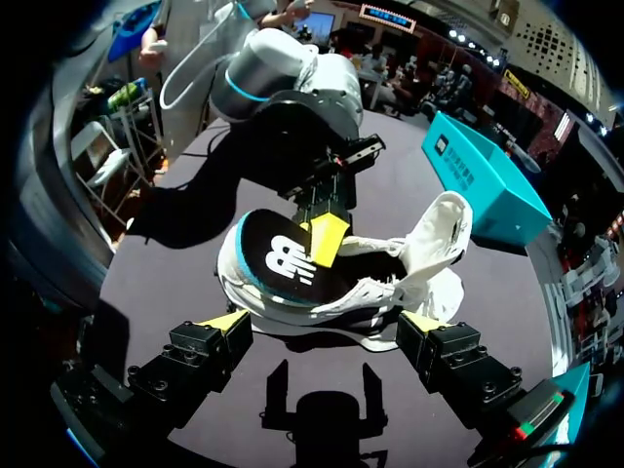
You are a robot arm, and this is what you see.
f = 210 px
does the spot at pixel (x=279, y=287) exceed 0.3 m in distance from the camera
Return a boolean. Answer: false
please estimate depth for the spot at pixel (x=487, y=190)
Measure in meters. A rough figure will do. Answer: 0.30 m
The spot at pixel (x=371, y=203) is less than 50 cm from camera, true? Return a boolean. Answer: true
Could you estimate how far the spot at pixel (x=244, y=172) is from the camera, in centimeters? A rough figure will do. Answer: 35 cm
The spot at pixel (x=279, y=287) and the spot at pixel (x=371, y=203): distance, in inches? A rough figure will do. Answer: 11 in
